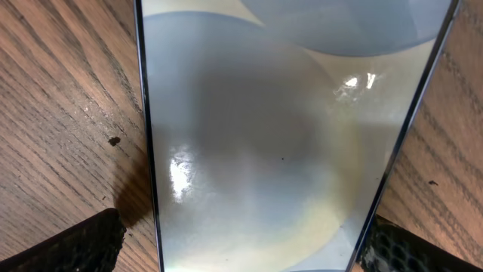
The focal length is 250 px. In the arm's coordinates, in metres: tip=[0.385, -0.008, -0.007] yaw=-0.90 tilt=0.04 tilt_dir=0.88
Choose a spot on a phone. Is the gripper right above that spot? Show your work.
Phone: at (284, 80)
Where the gripper would land: (239, 222)
Error right in the image ≈ 0.014 m
Error up in the image ≈ 0.056 m
Image right, in the arm's axes = (cos(yaw), sin(yaw)) = (cos(-0.90), sin(-0.90)) = (0.622, -0.783)
Image up, in the arm's axes = (-sin(yaw), cos(yaw)) = (0.783, 0.622)
Move = error right × image right + error up × image up = 0.014 × (0.622, -0.783) + 0.056 × (0.783, 0.622) = (0.053, 0.024) m
Target = tip + move = (0.385, -0.008) + (0.053, 0.024) = (0.438, 0.016) m
Length of the move = √(0.053² + 0.024²) = 0.058 m
Lined up (within 0.02 m)? 0.058 ≥ 0.02, so no
